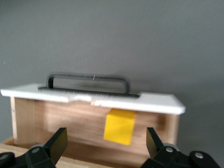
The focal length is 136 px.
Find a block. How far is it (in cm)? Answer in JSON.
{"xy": [119, 126], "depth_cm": 23.6}
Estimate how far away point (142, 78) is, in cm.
37.9
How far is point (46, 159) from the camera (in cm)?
9.0
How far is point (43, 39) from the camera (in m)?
0.412
